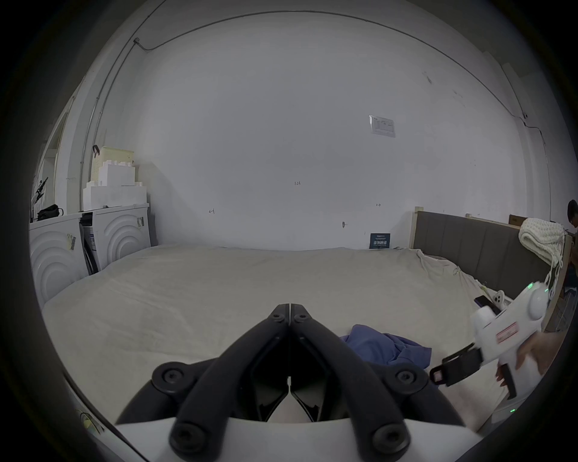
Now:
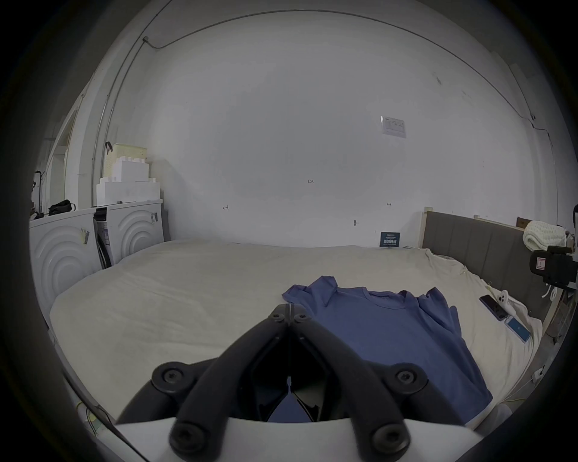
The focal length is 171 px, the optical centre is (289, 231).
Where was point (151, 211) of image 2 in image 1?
[137, 216]
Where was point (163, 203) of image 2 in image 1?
[150, 207]
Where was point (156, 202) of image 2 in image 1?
[143, 206]
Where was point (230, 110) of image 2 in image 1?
[217, 111]
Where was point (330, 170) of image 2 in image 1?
[317, 171]
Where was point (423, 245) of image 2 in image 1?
[414, 246]
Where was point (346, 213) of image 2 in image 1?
[334, 214]
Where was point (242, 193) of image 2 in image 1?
[228, 196]
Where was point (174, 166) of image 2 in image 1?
[160, 169]
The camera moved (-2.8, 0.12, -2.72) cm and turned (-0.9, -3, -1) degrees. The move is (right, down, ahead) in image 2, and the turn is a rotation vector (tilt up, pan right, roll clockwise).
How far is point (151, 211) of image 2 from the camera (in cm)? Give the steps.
Same point in image 1: (137, 216)
Lens distortion: too large to triangulate
Depth: about 106.5 cm
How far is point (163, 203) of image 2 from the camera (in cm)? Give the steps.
Same point in image 1: (150, 207)
Lens distortion: too large to triangulate
Depth: about 131.0 cm
